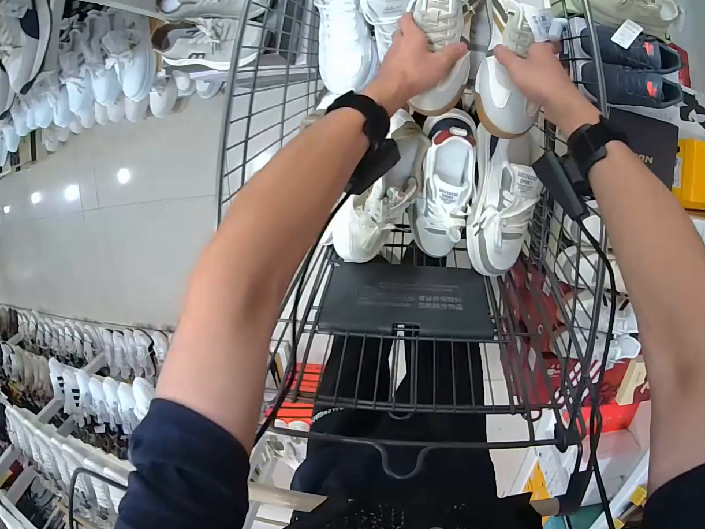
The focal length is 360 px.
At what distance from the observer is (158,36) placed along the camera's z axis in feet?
1.938

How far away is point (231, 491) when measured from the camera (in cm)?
16.1

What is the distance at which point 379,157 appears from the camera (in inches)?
13.76

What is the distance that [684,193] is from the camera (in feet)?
1.846

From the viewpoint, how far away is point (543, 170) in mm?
294

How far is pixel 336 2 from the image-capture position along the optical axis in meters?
0.460

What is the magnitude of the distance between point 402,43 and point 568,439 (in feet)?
1.683

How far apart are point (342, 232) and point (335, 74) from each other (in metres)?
0.268

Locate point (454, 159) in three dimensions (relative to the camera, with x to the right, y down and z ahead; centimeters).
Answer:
(15.5, -16.4, 52.1)

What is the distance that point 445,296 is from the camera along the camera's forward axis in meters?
0.548

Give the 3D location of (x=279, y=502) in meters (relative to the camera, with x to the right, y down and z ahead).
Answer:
(-0.100, 0.301, 0.373)

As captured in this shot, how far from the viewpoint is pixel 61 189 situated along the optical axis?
4.745 ft

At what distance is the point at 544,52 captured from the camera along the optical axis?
292 millimetres

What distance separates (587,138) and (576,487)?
1.395ft

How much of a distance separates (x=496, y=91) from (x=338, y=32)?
281mm

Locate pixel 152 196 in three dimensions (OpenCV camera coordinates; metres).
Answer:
(-0.942, -0.317, 1.457)
